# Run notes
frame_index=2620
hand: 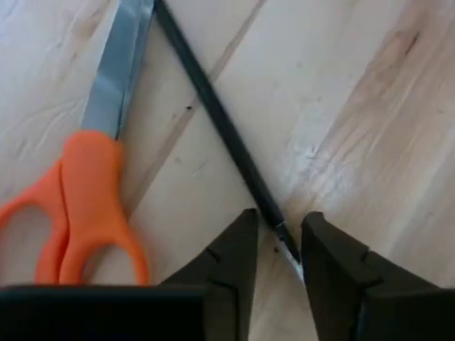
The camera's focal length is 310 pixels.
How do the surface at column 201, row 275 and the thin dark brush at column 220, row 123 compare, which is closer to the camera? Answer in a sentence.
The surface at column 201, row 275 is closer.
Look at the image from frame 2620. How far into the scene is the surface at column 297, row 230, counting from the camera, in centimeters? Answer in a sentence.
It's 9.8 cm away.
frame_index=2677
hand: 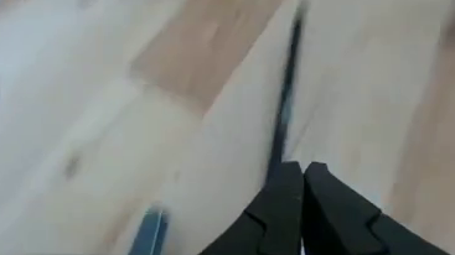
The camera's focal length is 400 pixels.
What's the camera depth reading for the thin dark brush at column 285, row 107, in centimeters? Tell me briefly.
Roughly 18.8 cm from the viewpoint.
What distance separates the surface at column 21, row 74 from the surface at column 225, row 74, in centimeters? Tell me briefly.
9.4 cm
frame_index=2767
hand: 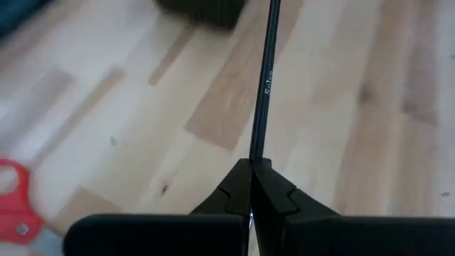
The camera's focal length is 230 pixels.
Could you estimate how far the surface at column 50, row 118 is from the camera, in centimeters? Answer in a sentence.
The camera is 18.1 cm from the surface at column 50, row 118.
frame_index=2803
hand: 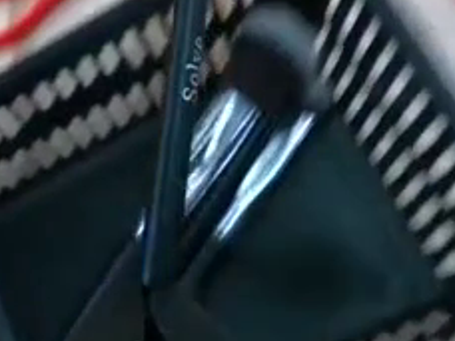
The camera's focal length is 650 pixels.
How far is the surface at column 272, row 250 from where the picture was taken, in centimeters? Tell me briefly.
19.7 cm or so.
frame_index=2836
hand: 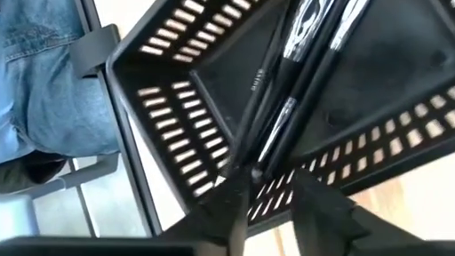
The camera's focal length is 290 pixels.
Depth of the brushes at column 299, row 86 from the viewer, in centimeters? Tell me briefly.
14.8 cm or so.
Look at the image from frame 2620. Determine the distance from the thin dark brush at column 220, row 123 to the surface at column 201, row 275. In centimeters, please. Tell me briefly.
Approximately 4.8 cm.
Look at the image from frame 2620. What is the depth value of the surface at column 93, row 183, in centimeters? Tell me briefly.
9.0 cm from the camera.
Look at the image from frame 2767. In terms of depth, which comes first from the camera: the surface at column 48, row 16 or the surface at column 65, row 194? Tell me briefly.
Looks like the surface at column 65, row 194.
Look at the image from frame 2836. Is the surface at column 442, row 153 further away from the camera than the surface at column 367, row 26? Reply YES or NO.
NO
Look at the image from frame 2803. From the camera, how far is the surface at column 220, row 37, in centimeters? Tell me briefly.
Estimated at 18.8 cm.
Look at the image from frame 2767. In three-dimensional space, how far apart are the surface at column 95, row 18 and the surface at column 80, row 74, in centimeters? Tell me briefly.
Close to 6.7 cm.
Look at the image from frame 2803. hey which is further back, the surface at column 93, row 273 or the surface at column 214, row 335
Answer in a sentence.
The surface at column 93, row 273 is the farther one.
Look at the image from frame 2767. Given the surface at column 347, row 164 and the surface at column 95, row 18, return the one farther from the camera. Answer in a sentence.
The surface at column 95, row 18 is the more distant one.
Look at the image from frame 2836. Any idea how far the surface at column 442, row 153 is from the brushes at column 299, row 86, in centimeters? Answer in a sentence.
I'd say 7.5 cm.
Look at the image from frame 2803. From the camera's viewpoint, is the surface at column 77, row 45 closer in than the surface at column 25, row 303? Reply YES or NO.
YES
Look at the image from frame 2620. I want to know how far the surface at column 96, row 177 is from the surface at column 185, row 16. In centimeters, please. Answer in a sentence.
I'd say 5.4 cm.
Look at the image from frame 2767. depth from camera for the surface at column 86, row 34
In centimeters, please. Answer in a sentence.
The surface at column 86, row 34 sits about 21.9 cm away.
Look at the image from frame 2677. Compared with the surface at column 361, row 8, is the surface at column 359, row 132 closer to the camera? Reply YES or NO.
YES
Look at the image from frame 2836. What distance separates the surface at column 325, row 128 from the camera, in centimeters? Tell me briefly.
Estimated at 15.2 cm.
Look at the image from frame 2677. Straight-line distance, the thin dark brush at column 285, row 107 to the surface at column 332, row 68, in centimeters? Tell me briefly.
Best guess: 3.5 cm.
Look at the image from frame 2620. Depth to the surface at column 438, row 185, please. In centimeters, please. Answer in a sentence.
It's about 9.8 cm away.
